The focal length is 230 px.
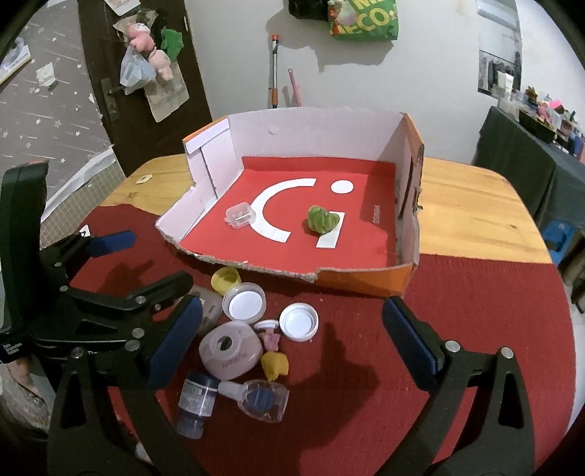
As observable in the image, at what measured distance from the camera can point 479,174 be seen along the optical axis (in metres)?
0.32

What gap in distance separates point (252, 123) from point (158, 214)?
22.5cm

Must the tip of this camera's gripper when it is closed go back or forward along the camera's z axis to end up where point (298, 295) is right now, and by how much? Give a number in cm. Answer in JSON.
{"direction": "forward", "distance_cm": 7.7}

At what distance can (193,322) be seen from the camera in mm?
97

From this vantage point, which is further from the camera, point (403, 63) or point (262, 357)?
point (403, 63)

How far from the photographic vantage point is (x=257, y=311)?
192 mm

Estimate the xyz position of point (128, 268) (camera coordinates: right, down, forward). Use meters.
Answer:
(-0.235, 0.050, 0.264)

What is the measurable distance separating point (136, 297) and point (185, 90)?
5.174ft

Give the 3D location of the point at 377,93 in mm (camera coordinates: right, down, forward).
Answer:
(470, -755, 986)

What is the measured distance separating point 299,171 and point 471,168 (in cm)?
35.3

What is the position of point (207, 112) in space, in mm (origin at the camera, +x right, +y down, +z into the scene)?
(-625, -909, 1440)

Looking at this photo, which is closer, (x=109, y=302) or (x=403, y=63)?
(x=109, y=302)

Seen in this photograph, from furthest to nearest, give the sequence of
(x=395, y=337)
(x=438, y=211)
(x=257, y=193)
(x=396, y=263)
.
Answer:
1. (x=257, y=193)
2. (x=438, y=211)
3. (x=396, y=263)
4. (x=395, y=337)

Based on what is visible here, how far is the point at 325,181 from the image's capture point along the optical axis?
1.090 feet

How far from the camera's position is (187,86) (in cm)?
118.0

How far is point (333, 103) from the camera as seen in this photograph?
1125mm

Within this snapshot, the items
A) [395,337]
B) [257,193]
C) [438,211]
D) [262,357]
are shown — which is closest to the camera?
[395,337]

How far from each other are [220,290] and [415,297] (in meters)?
0.19

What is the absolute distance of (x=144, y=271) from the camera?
255mm

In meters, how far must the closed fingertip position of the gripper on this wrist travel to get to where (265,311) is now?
0.08

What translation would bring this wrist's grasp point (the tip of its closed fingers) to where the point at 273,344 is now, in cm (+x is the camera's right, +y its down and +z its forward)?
(-1.5, 5.1, 3.4)

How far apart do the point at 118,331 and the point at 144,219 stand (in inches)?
12.70

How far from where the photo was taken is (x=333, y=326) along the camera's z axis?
17.9 cm

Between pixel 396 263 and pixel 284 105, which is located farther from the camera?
pixel 284 105

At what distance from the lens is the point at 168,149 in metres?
1.21

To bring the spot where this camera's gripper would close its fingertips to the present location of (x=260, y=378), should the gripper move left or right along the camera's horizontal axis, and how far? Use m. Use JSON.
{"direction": "left", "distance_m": 0.025}

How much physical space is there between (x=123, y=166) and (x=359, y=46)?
1.39 meters
